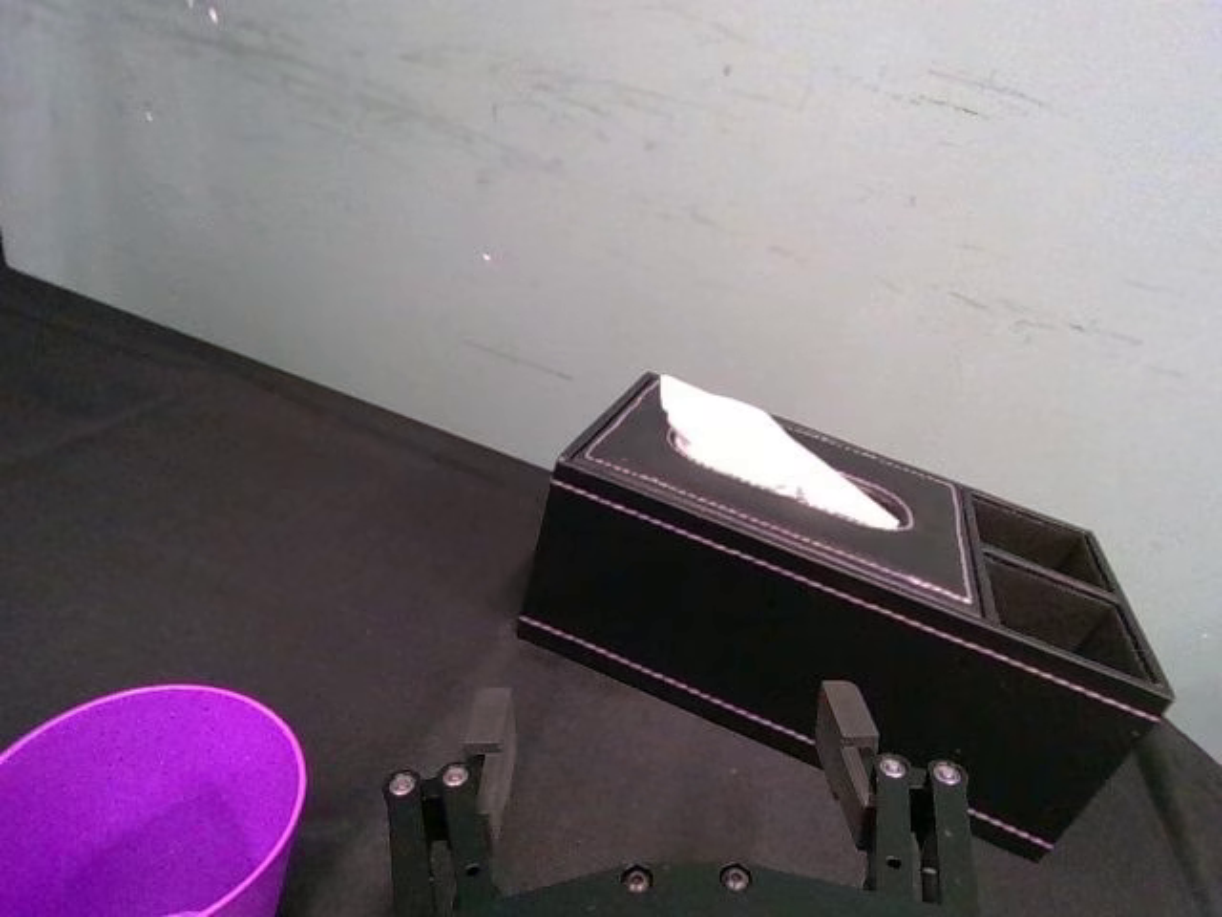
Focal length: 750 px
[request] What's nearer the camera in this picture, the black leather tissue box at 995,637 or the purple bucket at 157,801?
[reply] the purple bucket
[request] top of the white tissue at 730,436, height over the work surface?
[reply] 113 mm
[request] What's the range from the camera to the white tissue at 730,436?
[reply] 328 mm
